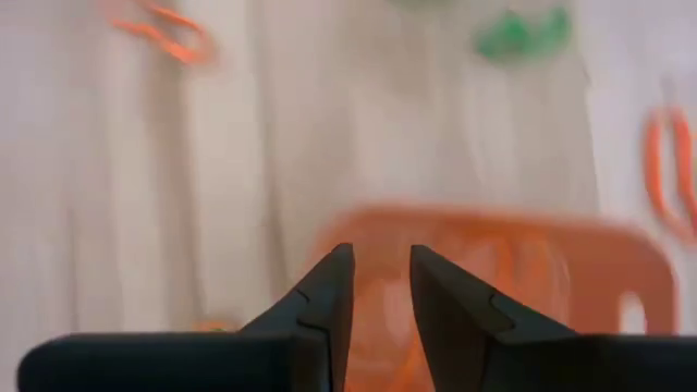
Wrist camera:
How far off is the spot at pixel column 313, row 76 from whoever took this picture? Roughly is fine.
Roughly 20 cm
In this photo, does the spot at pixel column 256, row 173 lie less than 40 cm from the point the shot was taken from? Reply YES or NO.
YES
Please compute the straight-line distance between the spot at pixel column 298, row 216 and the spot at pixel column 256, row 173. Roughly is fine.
Roughly 3 cm
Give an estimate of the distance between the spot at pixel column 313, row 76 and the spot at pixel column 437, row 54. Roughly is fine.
Roughly 7 cm
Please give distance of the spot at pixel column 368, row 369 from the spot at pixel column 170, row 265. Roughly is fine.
Roughly 12 cm
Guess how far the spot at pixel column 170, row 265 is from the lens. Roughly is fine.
Roughly 20 cm
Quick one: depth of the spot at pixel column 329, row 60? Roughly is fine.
Roughly 20 cm
